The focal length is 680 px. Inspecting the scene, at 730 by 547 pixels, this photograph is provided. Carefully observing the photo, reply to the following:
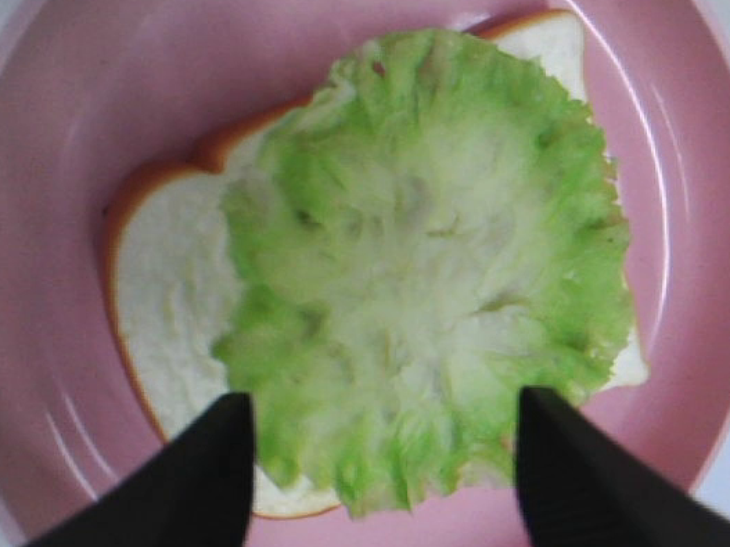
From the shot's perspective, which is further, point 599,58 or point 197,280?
point 599,58

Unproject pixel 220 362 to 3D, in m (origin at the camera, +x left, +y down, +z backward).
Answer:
(0.032, 0.020, -0.154)

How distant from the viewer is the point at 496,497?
21.0 cm

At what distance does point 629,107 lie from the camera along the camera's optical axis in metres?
0.19

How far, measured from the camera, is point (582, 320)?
0.593 ft

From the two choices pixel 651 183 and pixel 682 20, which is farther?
pixel 651 183

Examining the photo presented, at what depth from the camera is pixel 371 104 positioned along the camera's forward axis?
0.15 m

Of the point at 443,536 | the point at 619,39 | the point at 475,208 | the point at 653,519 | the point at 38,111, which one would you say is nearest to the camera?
the point at 653,519

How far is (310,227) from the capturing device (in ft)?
0.50

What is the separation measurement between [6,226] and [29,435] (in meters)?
0.04

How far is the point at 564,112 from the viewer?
165 mm

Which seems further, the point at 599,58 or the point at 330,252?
the point at 599,58

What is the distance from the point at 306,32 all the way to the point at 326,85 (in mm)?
27

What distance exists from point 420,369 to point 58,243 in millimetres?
88

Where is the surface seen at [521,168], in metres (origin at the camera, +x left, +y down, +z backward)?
(-0.038, -0.025, -0.163)

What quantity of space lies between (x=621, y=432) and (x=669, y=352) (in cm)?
3.0

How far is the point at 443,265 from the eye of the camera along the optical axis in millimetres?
162

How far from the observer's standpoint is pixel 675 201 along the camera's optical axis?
0.20 meters

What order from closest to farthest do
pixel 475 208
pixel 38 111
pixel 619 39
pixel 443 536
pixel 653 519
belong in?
1. pixel 653 519
2. pixel 38 111
3. pixel 475 208
4. pixel 619 39
5. pixel 443 536

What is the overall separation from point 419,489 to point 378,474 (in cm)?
1.3

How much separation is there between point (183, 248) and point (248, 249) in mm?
14

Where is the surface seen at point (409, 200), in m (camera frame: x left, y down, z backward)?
(-0.010, -0.017, -0.158)

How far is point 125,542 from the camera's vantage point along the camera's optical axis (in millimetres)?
76
